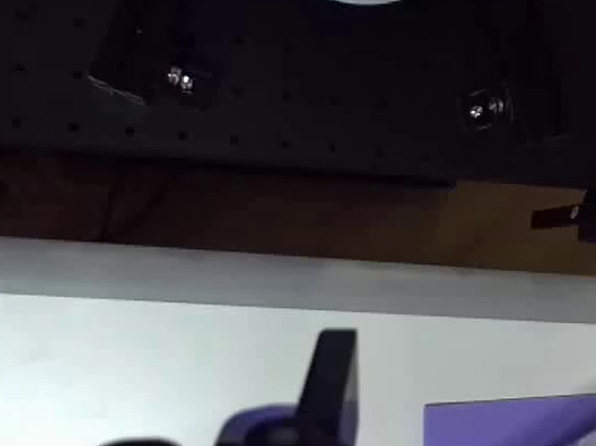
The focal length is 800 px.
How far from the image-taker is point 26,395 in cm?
52.3

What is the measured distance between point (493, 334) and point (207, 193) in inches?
36.44

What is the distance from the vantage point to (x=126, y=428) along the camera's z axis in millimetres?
526

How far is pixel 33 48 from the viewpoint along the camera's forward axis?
0.540 meters

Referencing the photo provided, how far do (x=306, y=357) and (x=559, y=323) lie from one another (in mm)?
181

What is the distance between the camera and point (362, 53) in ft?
1.857

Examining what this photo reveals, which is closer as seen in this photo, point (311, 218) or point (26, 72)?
point (26, 72)

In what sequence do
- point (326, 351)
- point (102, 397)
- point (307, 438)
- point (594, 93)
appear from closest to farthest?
point (307, 438)
point (326, 351)
point (102, 397)
point (594, 93)

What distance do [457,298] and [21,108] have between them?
0.305 metres

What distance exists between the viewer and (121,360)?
0.527 metres

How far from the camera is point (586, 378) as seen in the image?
1.804 feet

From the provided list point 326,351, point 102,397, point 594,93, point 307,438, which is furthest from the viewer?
point 594,93

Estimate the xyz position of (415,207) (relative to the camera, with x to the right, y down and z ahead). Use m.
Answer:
(0.216, -0.029, 1.451)

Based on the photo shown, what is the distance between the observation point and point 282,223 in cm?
142.8

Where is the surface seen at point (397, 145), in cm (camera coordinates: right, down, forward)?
(7.1, -5.5, 56.8)

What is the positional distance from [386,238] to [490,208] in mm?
207

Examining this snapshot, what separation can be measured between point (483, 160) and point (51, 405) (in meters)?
0.332

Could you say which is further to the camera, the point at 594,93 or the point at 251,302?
the point at 594,93

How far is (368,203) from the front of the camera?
1442 millimetres

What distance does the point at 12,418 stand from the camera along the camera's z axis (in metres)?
0.522

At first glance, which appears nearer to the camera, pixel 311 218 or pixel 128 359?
pixel 128 359

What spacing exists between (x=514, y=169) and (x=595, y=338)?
0.139 meters

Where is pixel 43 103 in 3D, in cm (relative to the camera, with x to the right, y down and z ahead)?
(-15.6, -7.4, 54.0)
